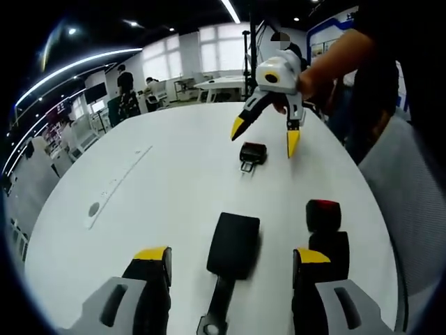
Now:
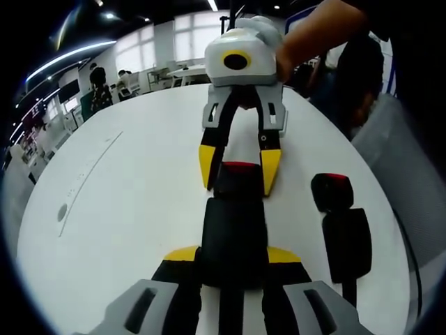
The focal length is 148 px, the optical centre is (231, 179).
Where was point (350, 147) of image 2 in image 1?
[356, 171]
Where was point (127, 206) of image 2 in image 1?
[157, 212]
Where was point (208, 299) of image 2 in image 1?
[210, 285]
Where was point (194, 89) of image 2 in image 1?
[222, 107]
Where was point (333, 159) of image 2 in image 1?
[335, 184]
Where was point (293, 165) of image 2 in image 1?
[295, 190]
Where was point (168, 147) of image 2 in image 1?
[193, 166]
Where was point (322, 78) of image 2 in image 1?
[340, 95]
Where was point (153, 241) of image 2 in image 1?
[176, 240]
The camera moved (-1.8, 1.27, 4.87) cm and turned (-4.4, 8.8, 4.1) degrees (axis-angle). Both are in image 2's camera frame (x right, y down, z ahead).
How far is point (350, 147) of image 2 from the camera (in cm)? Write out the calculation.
Match in image 1: (356, 171)
Lens distortion: too large to triangulate
Depth by eye ≈ 24.8 cm
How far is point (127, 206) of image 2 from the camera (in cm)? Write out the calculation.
Match in image 1: (157, 212)
Lens distortion: too large to triangulate
Depth by eye ≈ 15.5 cm
